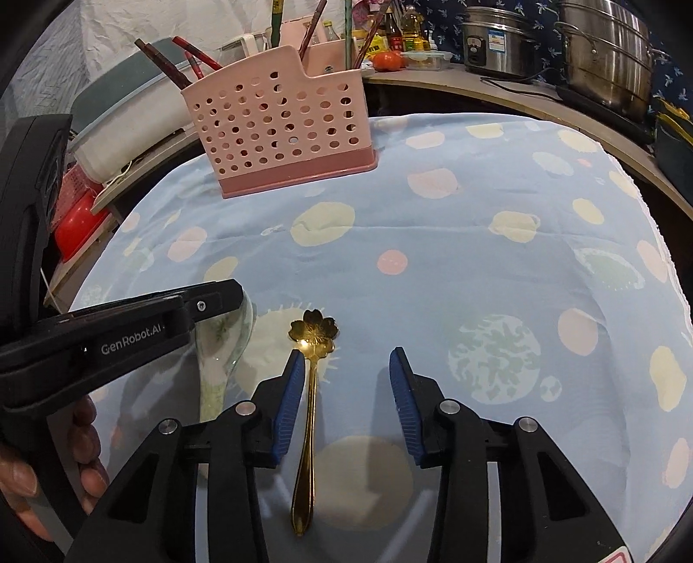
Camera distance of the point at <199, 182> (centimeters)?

32.2cm.

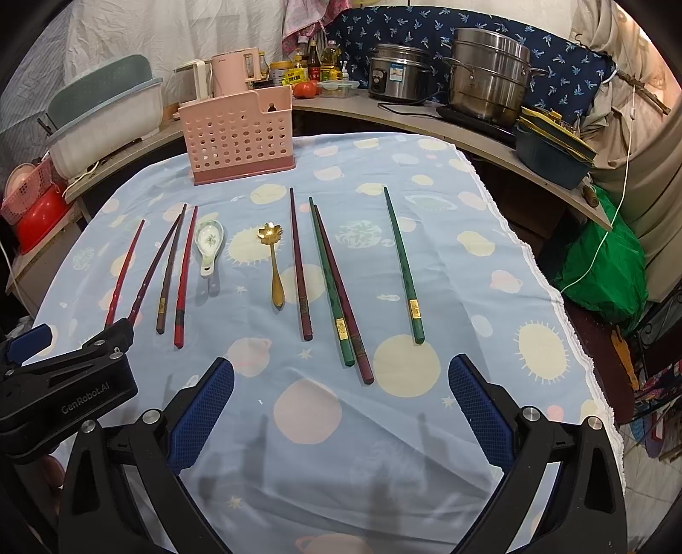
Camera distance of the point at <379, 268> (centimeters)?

26.0cm.

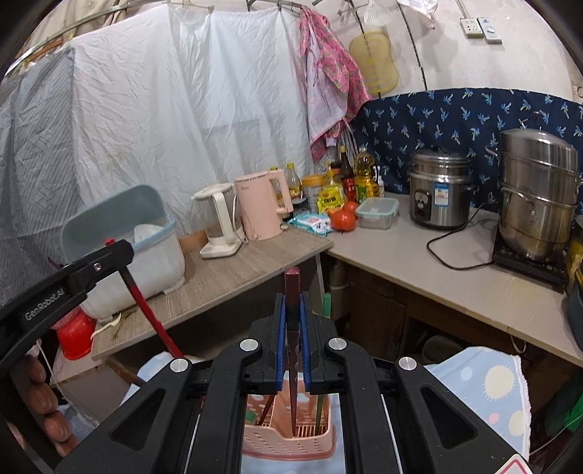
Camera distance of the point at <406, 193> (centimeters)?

108.0cm.

